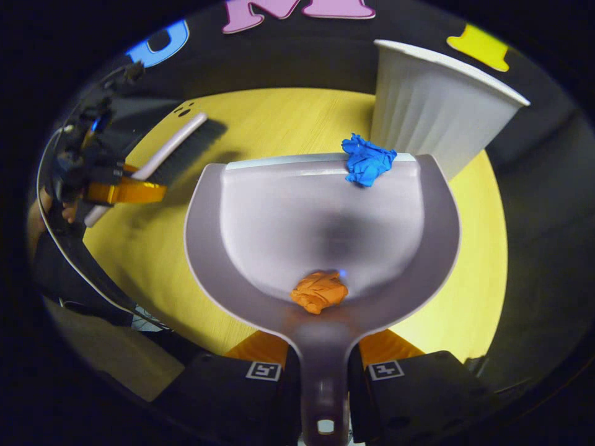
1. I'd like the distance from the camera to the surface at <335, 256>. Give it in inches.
From where the picture was taken, the surface at <335, 256> is about 5.9 inches away.
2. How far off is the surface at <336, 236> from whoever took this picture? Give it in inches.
The surface at <336, 236> sits 6.0 inches from the camera.
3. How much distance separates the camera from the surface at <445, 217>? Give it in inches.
The surface at <445, 217> has a depth from the camera of 4.7 inches.
